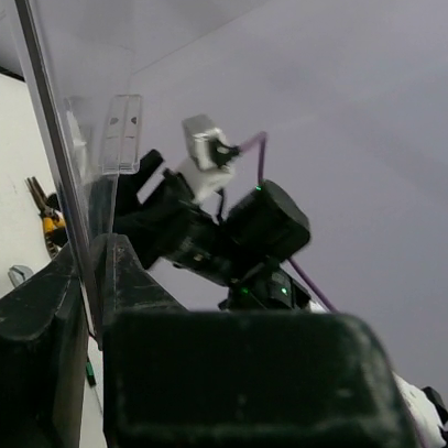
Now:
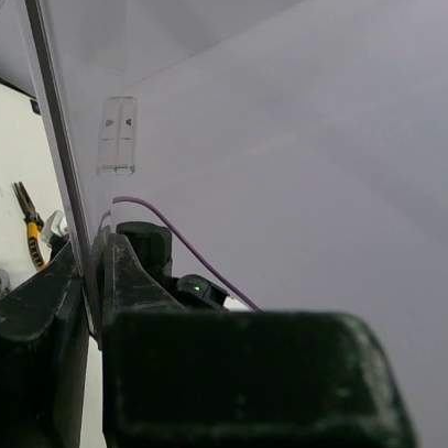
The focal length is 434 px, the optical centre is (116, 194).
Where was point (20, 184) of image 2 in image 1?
[33, 179]
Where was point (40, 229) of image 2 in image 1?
[56, 223]
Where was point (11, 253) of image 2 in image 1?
[28, 251]
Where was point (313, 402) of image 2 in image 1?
on the gripper
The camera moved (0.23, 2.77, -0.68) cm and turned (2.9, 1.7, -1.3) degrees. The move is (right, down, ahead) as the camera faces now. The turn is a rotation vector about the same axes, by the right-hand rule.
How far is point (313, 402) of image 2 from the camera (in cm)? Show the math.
Match in image 1: it moves with the camera, so can't triangulate
Estimated depth ≈ 3.0 cm
